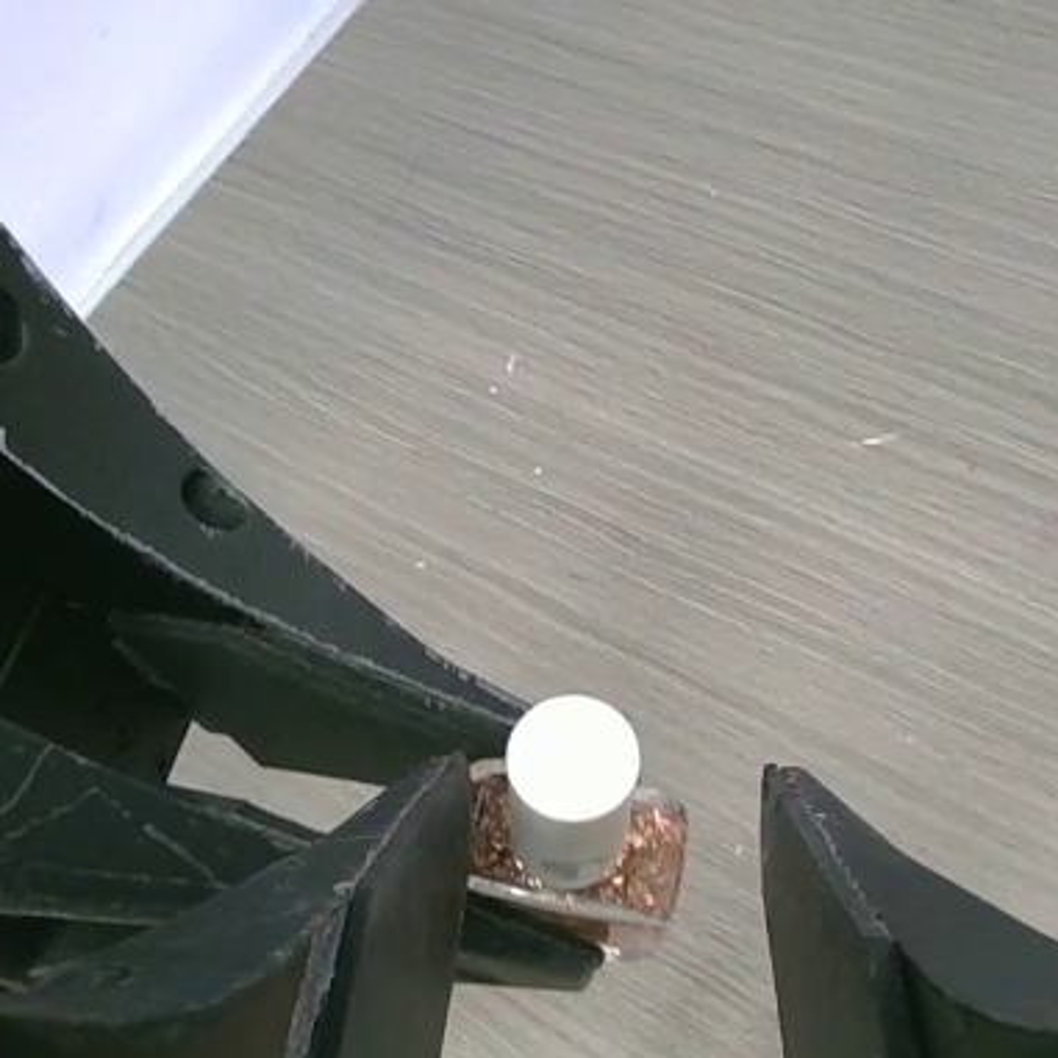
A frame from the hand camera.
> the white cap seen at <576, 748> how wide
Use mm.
~15 millimetres
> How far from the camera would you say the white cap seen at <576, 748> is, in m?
~0.127 metres
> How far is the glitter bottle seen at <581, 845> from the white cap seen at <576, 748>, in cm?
~1.4 centimetres
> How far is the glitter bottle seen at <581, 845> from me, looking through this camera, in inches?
~5.3 inches
